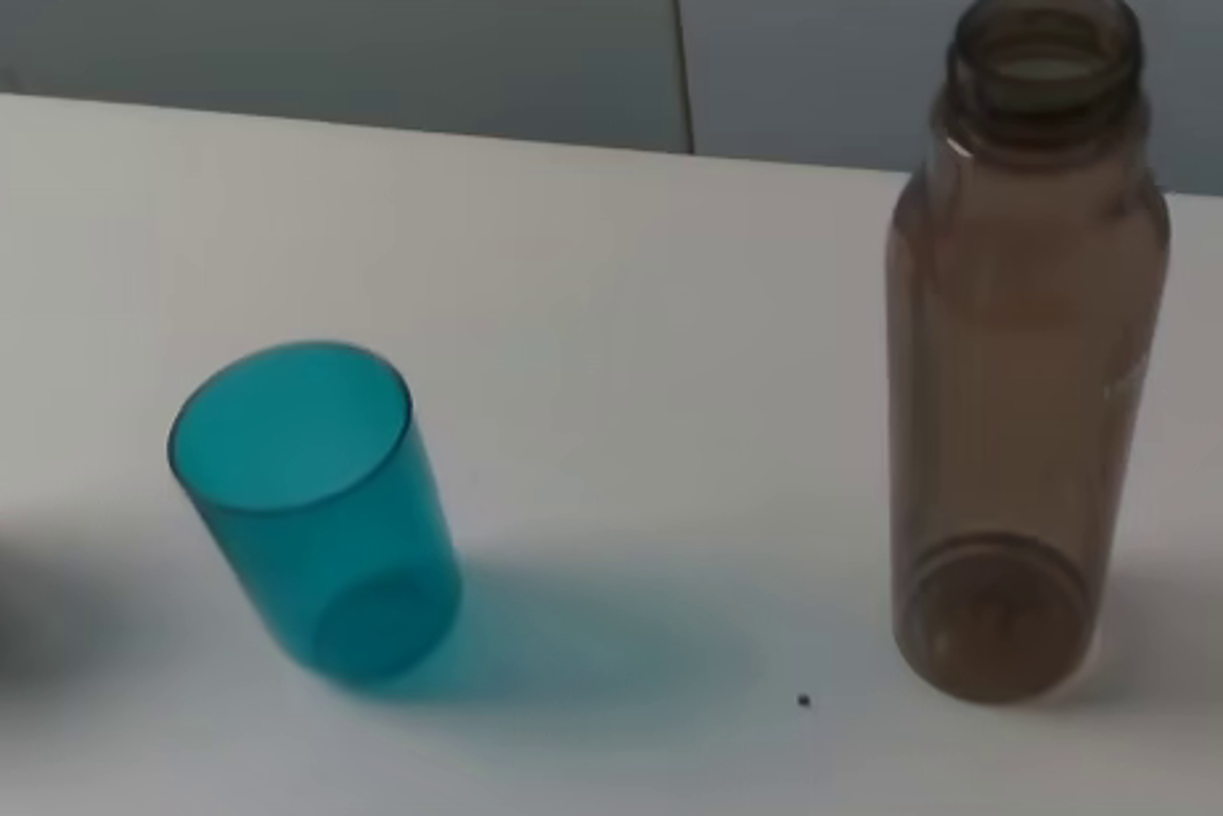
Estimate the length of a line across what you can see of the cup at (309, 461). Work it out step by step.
True size ≈ 9.4 cm
Endpoints: (246, 358), (425, 652)
Size in pixels = √((425 - 246)² + (652 - 358)²) = 344 px
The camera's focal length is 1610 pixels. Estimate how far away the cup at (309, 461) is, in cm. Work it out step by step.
Distance = focal length · true size / size in pixels = 1610 · 9.4 / 344 = 44.0 cm
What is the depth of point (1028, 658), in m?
0.412
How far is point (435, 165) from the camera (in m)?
0.603
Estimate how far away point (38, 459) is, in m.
0.526
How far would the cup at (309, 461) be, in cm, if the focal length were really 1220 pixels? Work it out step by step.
Distance = focal length · true size / size in pixels = 1220 · 9.4 / 344 = 33.3 cm
